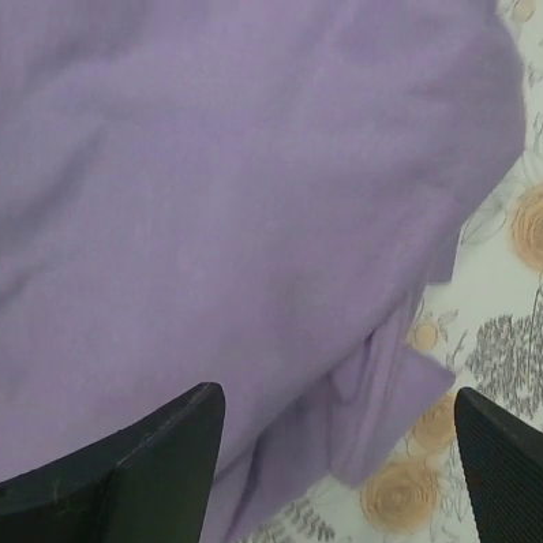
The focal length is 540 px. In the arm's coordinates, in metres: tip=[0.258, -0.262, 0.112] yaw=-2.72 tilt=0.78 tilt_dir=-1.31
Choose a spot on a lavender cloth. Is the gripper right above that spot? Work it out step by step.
Lavender cloth: pixel (173, 194)
Where the gripper would land: (315, 366)
Offset right in the picture ≈ -0.050 m
Offset up in the picture ≈ 0.061 m
Picture right, in the arm's axes = (cos(yaw), sin(yaw)) = (cos(-2.72), sin(-2.72)) = (-0.912, -0.409)
Picture up, in the arm's axes = (-sin(yaw), cos(yaw)) = (0.409, -0.912)
Move = offset right · picture right + offset up · picture up = -0.050 · (-0.912, -0.409) + 0.061 · (0.409, -0.912) = (0.071, -0.035) m
Target = tip + move = (0.258, -0.262) + (0.071, -0.035) = (0.329, -0.297) m
Distance to move = √(0.071² + (-0.035)²) = 0.079 m
Lined up (within 0.02 m)? 0.079 ≥ 0.02, so no
